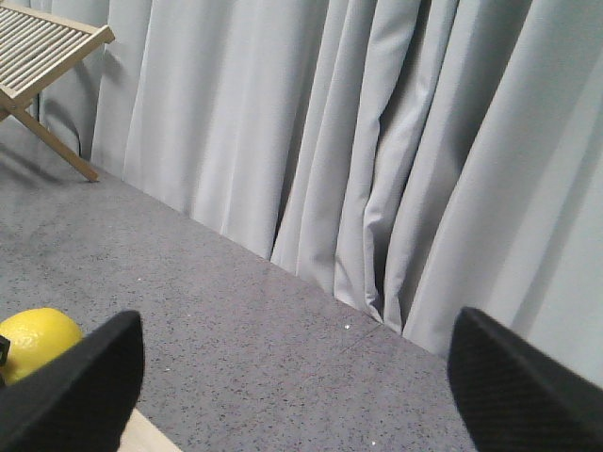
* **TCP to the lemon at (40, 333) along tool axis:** 18.5 cm.
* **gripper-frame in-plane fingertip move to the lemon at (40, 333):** Left by 18.5 cm and down by 12.4 cm.
